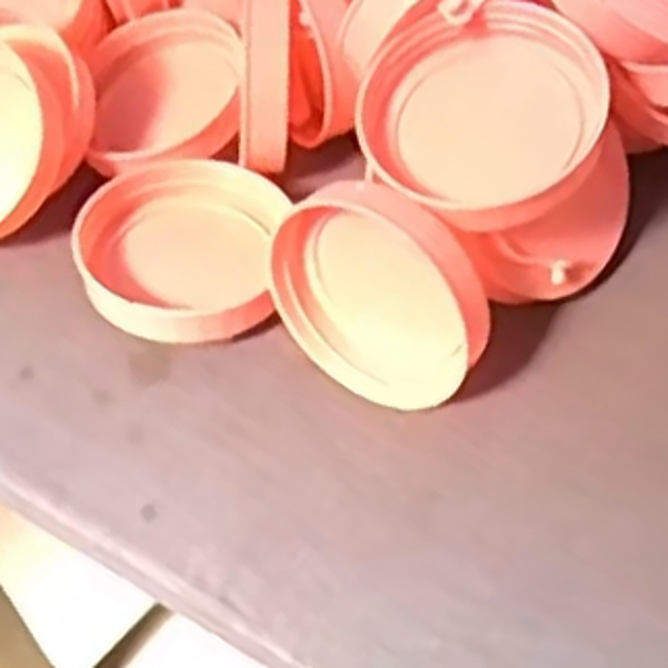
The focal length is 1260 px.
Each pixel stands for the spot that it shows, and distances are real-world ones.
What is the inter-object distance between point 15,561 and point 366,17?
982mm

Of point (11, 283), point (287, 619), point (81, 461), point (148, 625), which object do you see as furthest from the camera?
point (148, 625)

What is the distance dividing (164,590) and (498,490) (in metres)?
0.140

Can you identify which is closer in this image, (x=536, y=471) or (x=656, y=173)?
(x=536, y=471)

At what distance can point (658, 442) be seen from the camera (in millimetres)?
512

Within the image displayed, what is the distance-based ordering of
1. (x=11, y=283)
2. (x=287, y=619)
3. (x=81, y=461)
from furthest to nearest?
1. (x=11, y=283)
2. (x=81, y=461)
3. (x=287, y=619)

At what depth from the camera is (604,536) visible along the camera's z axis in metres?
0.491

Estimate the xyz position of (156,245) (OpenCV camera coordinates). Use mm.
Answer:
(-83, -41, 594)

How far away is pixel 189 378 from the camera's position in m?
0.561

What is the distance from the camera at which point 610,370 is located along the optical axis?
0.534 meters

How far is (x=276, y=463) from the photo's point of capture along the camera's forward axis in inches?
20.75

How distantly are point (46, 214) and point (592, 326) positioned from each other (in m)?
0.260

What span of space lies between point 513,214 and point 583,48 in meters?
0.076

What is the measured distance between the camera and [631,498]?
0.499 metres

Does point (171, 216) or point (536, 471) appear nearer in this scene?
point (536, 471)

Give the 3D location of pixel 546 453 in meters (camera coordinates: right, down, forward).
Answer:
(0.088, 0.049, 0.513)

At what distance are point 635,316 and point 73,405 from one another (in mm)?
250

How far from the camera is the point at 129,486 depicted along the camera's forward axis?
524 mm

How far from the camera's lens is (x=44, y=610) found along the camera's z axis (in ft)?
4.404

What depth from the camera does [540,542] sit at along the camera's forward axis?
492mm

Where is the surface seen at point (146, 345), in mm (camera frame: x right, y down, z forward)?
(-84, 5, 570)

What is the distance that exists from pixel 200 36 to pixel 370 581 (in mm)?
327

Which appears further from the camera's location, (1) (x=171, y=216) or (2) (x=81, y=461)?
(1) (x=171, y=216)
